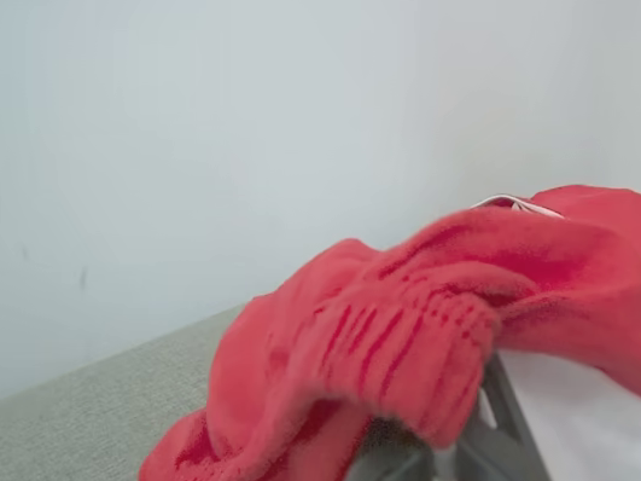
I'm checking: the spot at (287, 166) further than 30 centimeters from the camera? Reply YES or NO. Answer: YES
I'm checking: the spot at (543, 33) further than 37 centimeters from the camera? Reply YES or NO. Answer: YES
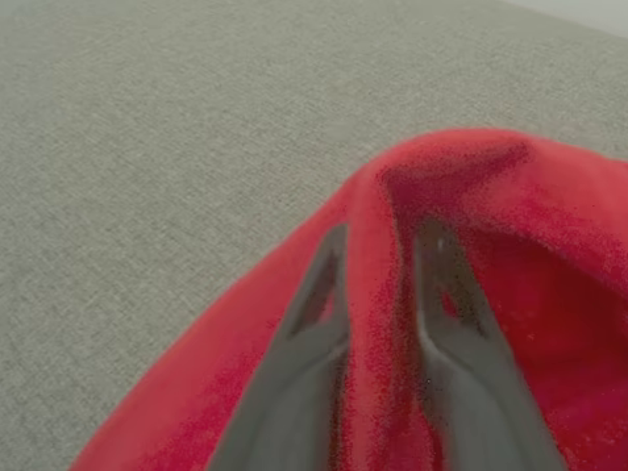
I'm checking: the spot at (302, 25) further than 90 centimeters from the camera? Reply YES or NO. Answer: NO
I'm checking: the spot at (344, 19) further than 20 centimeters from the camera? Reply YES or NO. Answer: YES
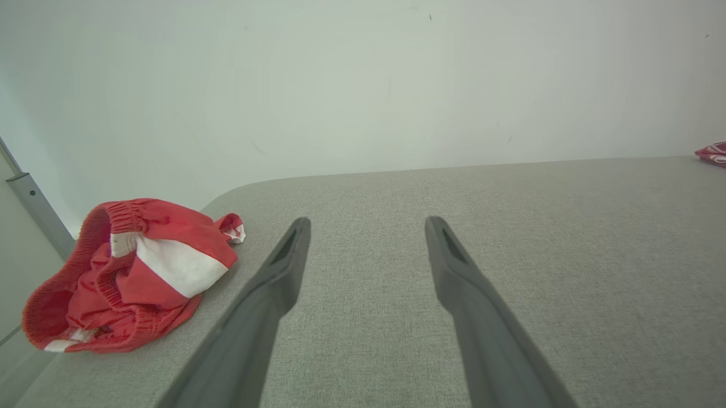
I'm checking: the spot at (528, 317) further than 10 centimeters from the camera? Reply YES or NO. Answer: YES
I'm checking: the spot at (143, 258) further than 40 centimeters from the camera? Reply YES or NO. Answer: NO
